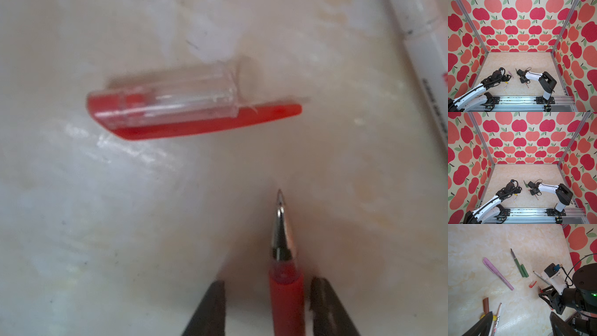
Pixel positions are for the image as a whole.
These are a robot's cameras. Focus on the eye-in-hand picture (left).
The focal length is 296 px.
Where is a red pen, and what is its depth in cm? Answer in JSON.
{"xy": [287, 309], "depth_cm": 8.8}
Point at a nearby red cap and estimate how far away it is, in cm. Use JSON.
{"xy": [180, 106], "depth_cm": 7.5}
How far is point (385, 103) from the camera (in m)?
0.081
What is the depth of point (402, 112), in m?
0.082
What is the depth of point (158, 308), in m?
0.098
